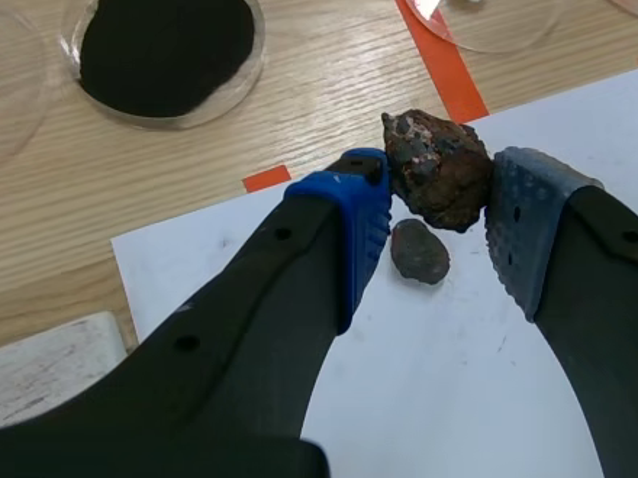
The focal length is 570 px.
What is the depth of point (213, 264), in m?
0.23
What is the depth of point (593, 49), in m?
0.31
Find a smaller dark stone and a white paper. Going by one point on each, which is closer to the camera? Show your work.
Smaller dark stone: pixel (418, 252), depth ≈ 23.3 cm
White paper: pixel (632, 133), depth ≈ 29.1 cm
Compare the depths: 23.3 < 29.1
Closer to the camera: smaller dark stone
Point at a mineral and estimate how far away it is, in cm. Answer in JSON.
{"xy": [437, 170], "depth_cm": 14.3}
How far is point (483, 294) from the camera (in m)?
0.25
